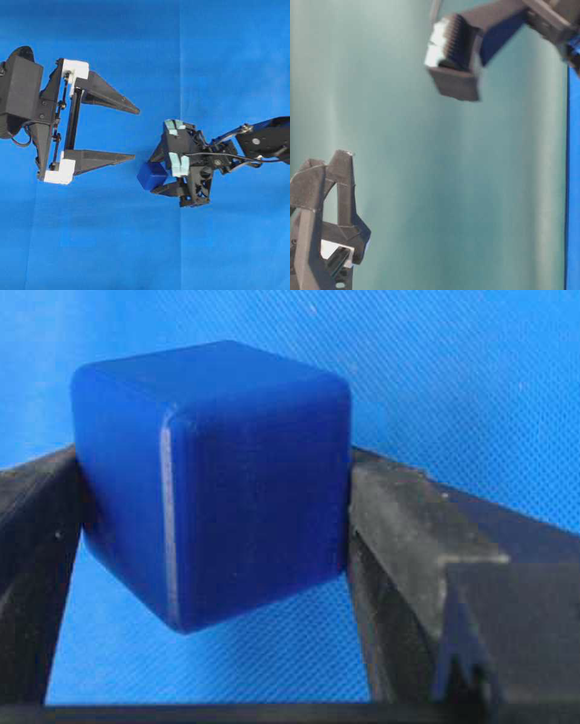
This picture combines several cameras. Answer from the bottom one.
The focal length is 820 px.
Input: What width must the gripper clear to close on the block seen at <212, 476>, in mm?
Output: 42 millimetres
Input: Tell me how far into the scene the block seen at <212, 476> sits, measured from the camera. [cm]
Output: 11.6 centimetres
